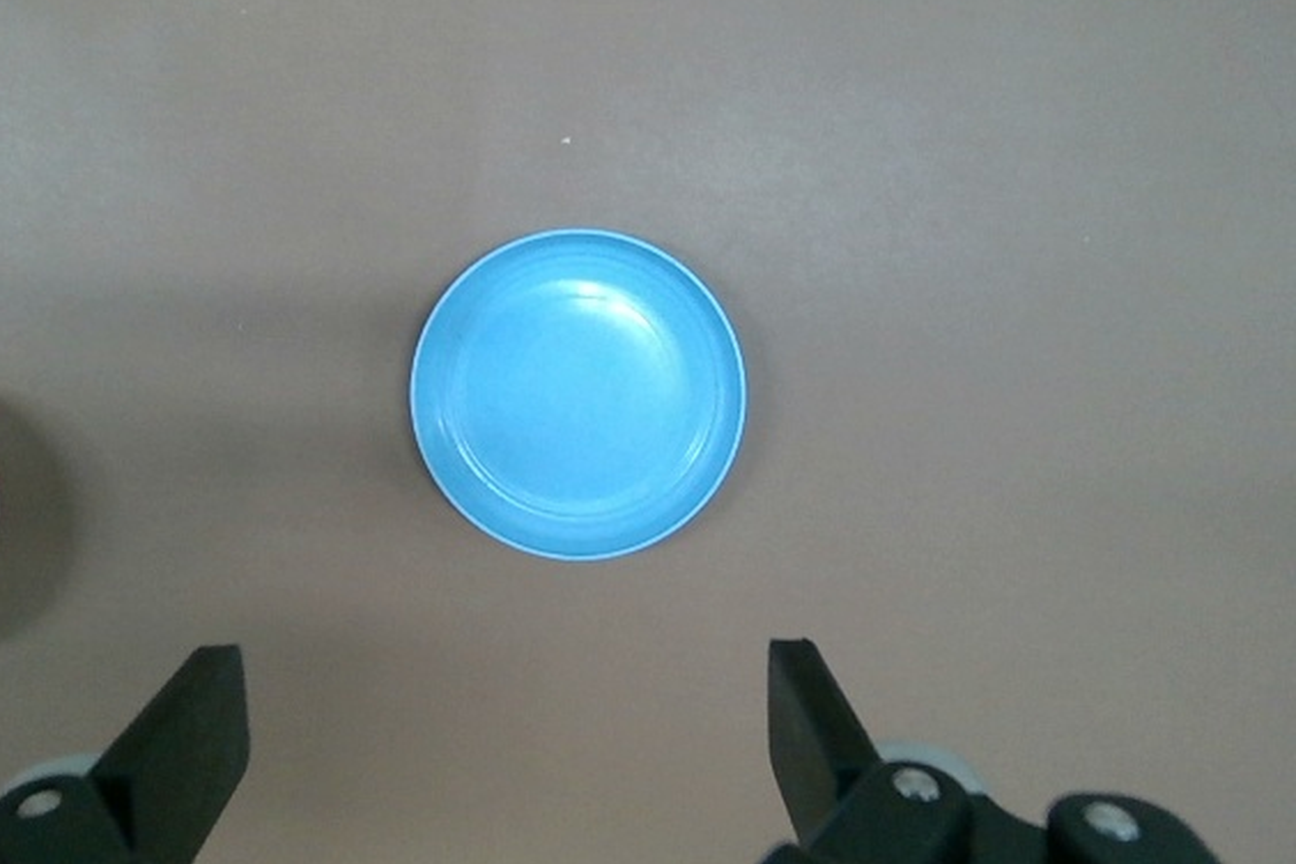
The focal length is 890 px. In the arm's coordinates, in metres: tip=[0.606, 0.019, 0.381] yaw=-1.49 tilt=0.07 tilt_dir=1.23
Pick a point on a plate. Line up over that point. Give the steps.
Plate: at (577, 366)
Where the gripper would land: (581, 378)
Offset right in the image ~ -0.001 m
Offset up in the image ~ 0.007 m
Image right, in the arm's axes = (cos(yaw), sin(yaw)) = (cos(-1.49), sin(-1.49)) = (0.081, -0.997)
Image up, in the arm's axes = (-sin(yaw), cos(yaw)) = (0.997, 0.081)
Move = offset right * image right + offset up * image up = -0.001 * (0.081, -0.997) + 0.007 * (0.997, 0.081) = (0.007, 0.002) m
New position = tip + move = (0.606, 0.019) + (0.007, 0.002) = (0.613, 0.021) m
Distance to move = sqrt(0.007**2 + 0.002**2) = 0.007 m
Lined up before moving (within 0.02 m)? 0.007 < 0.02, so yes
